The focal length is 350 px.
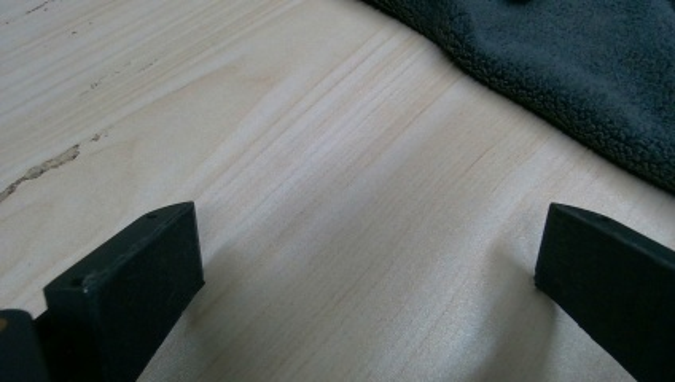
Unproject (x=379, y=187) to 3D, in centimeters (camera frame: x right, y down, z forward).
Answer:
(1.3, -0.1, 11.1)

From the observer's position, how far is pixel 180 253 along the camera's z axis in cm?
7.5

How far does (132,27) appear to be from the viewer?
144mm

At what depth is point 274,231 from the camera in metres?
0.104

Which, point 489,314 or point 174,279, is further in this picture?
point 489,314

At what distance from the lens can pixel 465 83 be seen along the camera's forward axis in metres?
0.130

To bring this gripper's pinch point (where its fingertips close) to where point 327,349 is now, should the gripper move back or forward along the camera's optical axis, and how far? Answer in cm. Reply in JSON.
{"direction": "back", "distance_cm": 2.4}

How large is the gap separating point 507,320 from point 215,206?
9.0 centimetres

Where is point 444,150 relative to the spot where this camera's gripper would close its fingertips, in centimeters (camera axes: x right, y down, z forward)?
(2.7, -2.1, 0.3)

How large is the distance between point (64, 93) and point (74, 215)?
0.175 ft

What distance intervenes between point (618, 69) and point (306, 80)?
0.111 m

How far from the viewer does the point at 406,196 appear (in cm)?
10.9

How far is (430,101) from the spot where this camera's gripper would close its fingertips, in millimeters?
49

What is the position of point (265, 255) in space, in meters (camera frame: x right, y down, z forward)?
(-0.021, 0.019, 0.101)

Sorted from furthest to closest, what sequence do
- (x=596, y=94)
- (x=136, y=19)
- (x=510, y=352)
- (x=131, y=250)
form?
(x=136, y=19)
(x=596, y=94)
(x=510, y=352)
(x=131, y=250)

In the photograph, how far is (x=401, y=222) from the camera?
0.345ft

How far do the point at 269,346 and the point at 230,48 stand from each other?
112 millimetres

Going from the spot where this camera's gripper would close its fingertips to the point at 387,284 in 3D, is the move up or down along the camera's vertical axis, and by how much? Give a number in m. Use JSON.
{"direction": "down", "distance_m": 0.019}

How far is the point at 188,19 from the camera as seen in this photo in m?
0.146

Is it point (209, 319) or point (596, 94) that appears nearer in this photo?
point (209, 319)

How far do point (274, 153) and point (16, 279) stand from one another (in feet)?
0.268

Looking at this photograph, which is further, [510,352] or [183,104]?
[183,104]

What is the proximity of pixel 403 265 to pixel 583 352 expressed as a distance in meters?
0.050

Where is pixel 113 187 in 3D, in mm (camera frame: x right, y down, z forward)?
(-72, -1, 110)

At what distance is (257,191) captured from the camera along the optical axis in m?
0.110

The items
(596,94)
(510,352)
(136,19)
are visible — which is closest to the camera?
(510,352)

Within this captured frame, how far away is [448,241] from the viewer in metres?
0.102
